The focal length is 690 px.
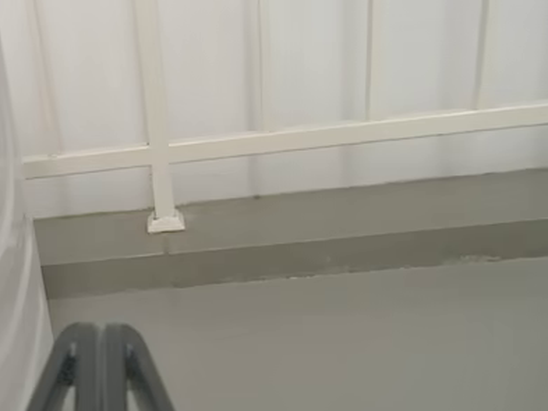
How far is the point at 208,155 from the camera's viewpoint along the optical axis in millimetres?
1275

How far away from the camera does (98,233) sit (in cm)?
127.8

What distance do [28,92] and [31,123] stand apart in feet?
0.19

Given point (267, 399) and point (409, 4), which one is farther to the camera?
point (409, 4)

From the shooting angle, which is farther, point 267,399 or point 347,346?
point 347,346

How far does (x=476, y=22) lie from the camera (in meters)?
1.32

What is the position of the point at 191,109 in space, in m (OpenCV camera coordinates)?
(-0.149, -0.177, 1.283)

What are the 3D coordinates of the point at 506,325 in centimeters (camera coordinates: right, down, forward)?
(32.3, 17.4, 110.5)

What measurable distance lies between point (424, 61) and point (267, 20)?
0.952ft

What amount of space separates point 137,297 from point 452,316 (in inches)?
19.78

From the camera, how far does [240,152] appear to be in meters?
1.29

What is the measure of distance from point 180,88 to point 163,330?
45.0 centimetres

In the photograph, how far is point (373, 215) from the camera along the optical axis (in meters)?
1.34

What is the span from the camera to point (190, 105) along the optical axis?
1.28 metres

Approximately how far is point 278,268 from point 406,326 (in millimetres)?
248

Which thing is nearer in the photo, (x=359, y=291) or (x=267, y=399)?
(x=267, y=399)

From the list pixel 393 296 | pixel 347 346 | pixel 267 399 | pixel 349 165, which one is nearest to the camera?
pixel 267 399

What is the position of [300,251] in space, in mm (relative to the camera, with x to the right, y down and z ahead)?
(42, 81, 1251)

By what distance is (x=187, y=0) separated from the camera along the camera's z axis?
1.22 meters

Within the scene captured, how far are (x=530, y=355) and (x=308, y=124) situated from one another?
0.54m

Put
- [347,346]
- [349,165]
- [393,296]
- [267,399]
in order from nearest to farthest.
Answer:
[267,399], [347,346], [393,296], [349,165]

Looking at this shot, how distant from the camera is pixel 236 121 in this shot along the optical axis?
1305 mm

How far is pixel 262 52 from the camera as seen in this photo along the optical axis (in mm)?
1251
